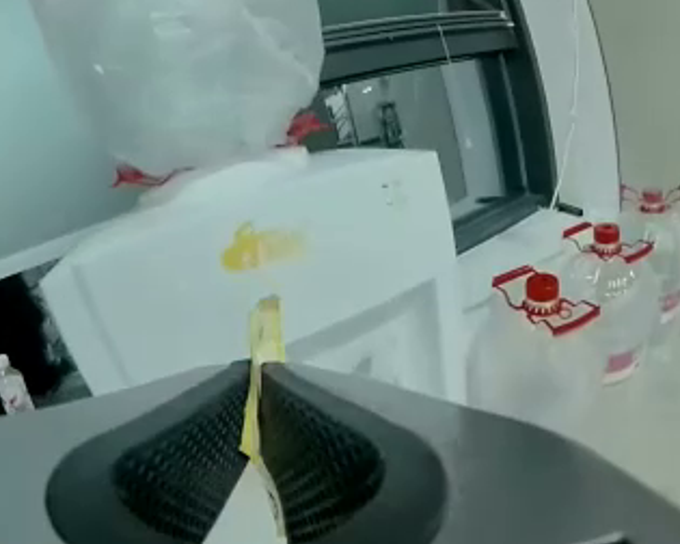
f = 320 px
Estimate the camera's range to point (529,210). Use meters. 1.291
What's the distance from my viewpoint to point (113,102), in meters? 0.202
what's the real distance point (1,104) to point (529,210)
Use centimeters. 184.4
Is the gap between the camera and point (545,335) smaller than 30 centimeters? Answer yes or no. no
